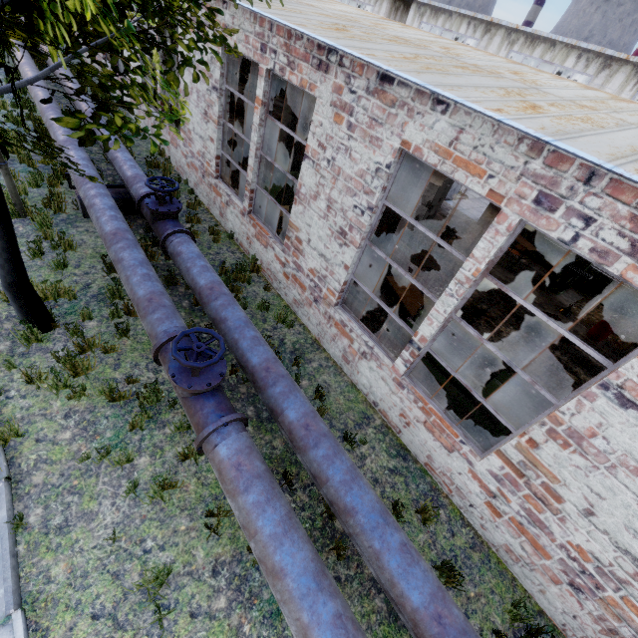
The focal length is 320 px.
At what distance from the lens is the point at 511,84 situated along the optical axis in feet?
17.0

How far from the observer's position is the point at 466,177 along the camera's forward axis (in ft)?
13.0

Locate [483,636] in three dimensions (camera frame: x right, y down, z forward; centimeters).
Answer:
(224, 431, 433)

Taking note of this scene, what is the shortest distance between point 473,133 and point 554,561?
577 cm

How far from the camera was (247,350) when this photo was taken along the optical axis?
5098 mm

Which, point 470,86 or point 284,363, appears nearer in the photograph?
point 470,86

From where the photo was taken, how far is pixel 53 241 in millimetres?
7070

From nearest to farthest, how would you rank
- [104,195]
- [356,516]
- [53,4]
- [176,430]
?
[53,4] < [356,516] < [176,430] < [104,195]

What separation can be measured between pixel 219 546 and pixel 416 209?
7.79 metres

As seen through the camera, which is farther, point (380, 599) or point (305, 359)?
point (305, 359)

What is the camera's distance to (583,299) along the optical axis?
505 inches

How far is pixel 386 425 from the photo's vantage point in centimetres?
628

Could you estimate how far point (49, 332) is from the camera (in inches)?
226

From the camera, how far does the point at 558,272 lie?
1203 cm

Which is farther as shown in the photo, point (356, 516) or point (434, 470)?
point (434, 470)

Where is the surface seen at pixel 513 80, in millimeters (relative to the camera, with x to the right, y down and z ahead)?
(3389, -4151, 5547)

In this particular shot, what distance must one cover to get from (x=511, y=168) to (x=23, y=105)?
16.3 meters

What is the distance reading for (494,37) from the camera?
21.3 meters

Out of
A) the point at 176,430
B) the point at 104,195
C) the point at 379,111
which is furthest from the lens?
the point at 104,195

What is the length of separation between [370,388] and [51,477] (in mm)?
5156

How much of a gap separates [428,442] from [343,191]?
4.64 metres

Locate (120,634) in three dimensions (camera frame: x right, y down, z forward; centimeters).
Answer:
(-217, 344, 348)

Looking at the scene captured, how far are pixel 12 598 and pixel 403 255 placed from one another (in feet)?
29.3
